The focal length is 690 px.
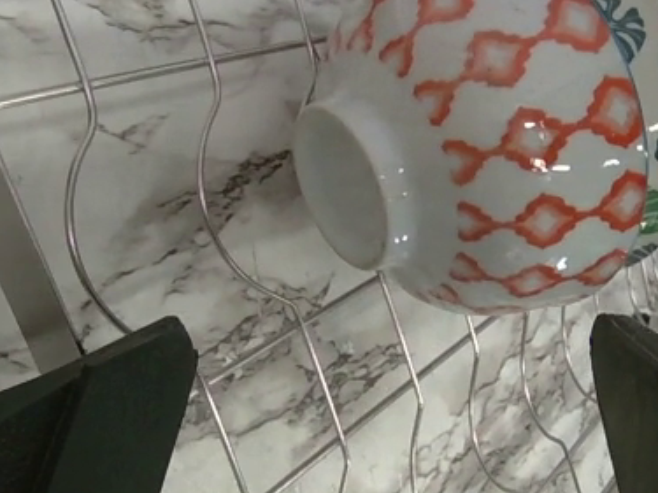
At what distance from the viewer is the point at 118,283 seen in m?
0.226

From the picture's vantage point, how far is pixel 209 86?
0.252 meters

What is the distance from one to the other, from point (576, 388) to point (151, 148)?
0.964 feet

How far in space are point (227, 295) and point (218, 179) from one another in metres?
0.041

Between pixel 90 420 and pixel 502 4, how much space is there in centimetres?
12.4

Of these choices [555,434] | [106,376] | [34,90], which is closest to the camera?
[106,376]

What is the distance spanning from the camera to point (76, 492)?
0.105m

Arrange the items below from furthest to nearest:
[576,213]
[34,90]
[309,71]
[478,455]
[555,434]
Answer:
[555,434] > [478,455] > [309,71] > [34,90] > [576,213]

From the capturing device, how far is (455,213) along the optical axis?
165 millimetres

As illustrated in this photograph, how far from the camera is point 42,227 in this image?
213 mm

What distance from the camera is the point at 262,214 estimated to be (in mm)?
263

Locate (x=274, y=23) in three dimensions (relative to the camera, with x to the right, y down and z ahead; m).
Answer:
(-0.021, -0.087, 0.272)

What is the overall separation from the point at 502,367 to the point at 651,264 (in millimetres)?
205

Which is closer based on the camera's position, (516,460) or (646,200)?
(646,200)

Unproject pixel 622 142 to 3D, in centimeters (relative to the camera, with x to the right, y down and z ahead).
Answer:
(7.0, -2.5, 15.7)

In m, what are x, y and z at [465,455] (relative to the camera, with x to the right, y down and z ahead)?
(0.067, 0.103, 0.332)

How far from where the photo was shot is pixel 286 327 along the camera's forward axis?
0.267m

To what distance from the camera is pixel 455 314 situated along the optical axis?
334 millimetres

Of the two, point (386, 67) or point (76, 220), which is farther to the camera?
point (76, 220)

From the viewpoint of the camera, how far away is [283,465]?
0.262 m

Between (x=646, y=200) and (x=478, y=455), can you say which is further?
(x=478, y=455)

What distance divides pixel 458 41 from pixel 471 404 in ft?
0.722

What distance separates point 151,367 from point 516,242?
0.289 feet
